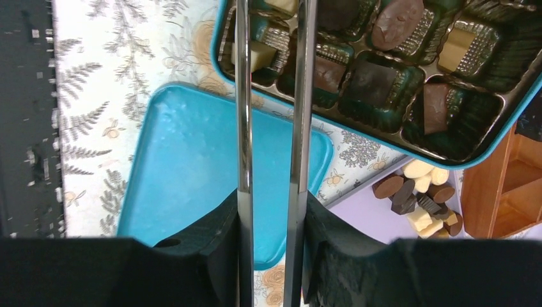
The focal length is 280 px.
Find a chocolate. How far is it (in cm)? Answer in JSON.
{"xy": [435, 91], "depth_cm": 17.1}
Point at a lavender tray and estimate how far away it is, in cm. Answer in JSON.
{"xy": [363, 210], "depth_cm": 35.0}
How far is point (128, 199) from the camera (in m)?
0.260
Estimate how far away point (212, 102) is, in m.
0.244
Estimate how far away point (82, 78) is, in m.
0.211
